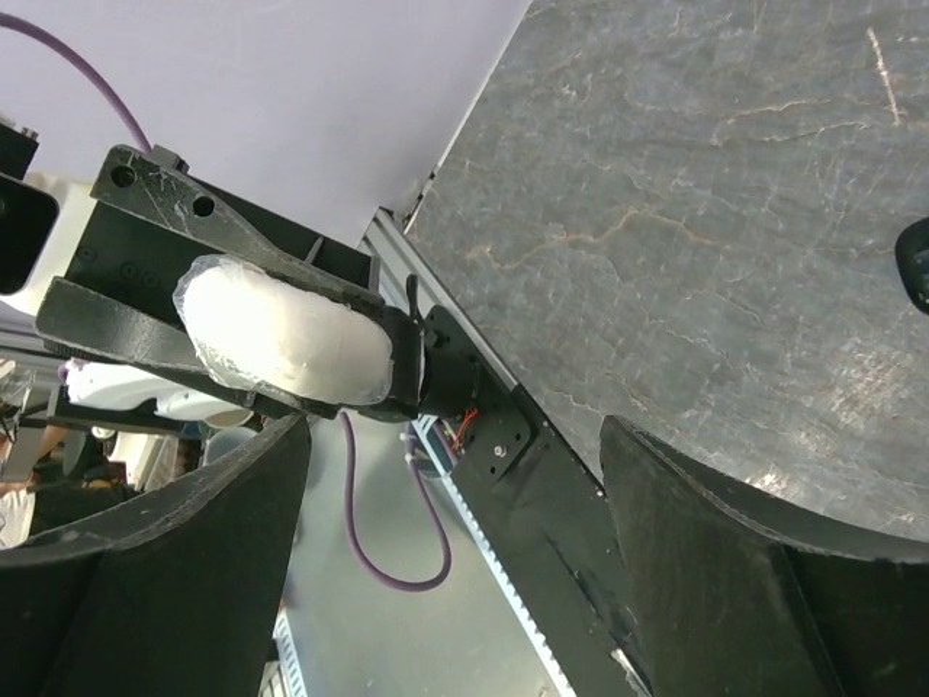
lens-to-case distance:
0.132 metres
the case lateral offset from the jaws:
left by 0.039 metres
